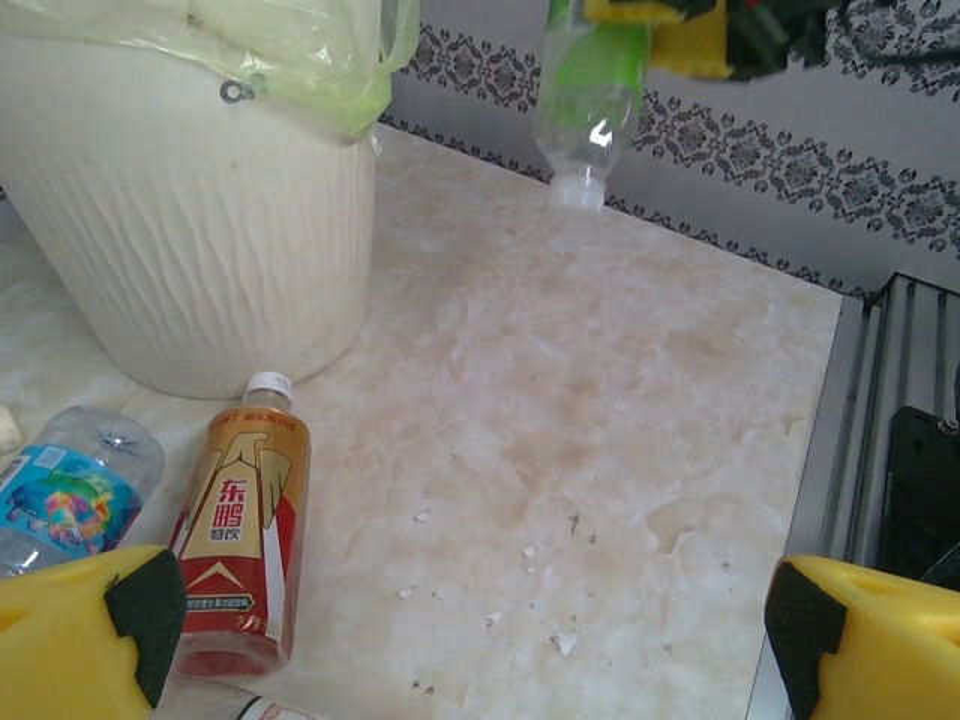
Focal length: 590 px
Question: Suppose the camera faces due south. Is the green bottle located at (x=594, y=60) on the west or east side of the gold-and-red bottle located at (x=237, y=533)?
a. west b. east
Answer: a. west

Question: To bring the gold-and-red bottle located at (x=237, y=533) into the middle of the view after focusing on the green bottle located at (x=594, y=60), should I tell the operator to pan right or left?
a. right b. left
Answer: b. left

